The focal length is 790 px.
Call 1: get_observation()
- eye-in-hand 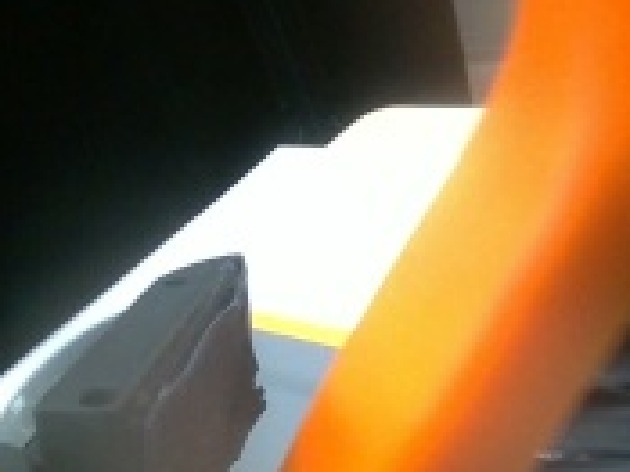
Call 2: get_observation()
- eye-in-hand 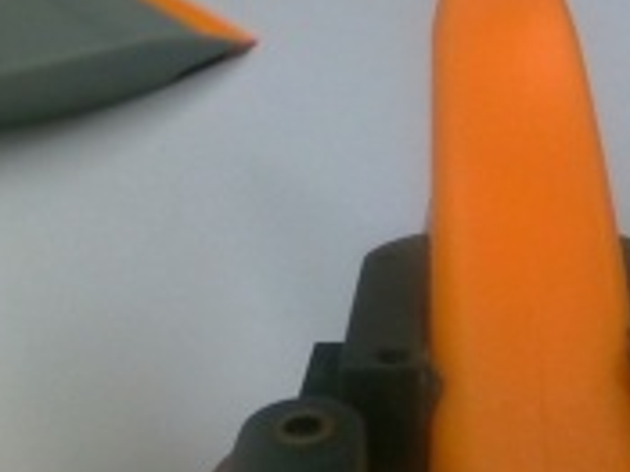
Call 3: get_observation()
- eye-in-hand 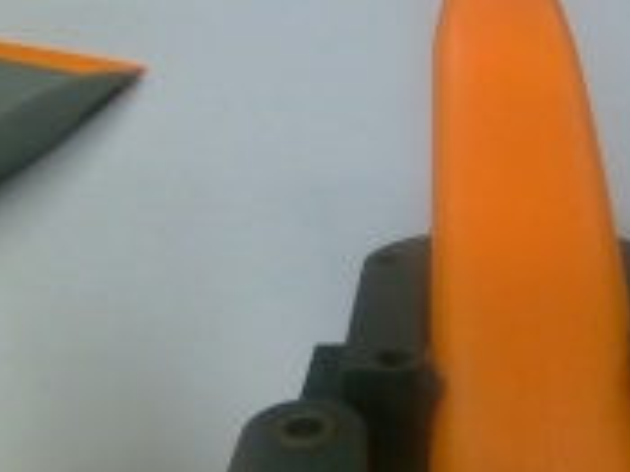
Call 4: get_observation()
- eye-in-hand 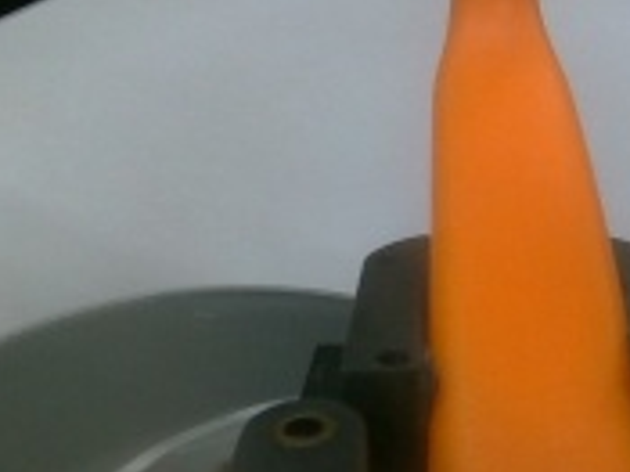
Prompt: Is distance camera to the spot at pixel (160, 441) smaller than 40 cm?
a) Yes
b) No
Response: a)

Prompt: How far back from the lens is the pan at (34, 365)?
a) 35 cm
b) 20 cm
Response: b)

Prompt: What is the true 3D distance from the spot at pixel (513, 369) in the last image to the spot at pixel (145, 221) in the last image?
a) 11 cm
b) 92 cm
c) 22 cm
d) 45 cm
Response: c)

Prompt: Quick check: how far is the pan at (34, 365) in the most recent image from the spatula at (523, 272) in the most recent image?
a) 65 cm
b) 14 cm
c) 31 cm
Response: b)

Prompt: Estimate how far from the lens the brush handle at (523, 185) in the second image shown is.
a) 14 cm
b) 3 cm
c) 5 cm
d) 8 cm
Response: d)

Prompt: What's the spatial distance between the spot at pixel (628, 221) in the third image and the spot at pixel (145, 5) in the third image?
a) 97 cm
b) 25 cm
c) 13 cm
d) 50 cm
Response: b)

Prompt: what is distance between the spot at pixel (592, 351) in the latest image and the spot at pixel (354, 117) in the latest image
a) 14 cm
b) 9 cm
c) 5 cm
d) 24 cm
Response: d)

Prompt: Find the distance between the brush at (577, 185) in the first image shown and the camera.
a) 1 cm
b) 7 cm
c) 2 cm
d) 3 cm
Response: b)

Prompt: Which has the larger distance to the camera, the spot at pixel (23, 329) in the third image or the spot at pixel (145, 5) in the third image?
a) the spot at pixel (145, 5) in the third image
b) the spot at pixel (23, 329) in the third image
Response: a)

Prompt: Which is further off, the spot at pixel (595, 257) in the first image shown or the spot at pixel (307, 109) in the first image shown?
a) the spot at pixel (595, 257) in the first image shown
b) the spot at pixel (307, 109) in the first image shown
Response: b)

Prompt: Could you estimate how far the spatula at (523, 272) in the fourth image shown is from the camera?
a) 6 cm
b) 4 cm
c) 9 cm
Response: c)

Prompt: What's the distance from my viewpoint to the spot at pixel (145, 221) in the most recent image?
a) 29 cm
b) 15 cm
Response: a)

